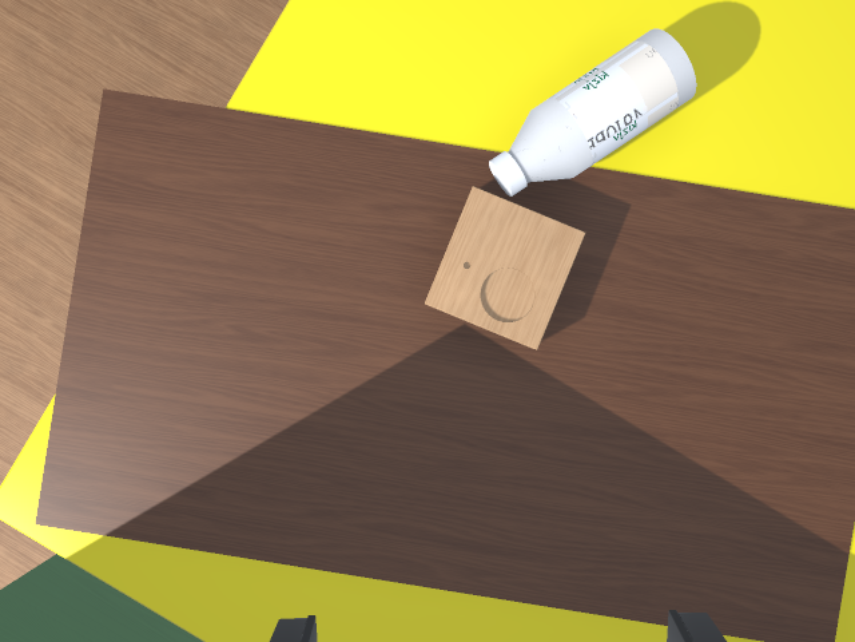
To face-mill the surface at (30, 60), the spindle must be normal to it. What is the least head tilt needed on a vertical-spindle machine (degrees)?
~0°.
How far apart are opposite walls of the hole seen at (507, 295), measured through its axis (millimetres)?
~39mm.
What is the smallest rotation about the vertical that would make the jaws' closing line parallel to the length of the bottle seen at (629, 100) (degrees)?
~33°.
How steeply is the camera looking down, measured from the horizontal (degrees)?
~90°.
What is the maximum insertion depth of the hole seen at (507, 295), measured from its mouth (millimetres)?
~4mm.
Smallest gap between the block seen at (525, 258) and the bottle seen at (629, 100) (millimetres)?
~5mm.
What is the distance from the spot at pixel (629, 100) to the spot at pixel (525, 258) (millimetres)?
~128mm.
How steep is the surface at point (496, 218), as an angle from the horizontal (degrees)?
~0°.
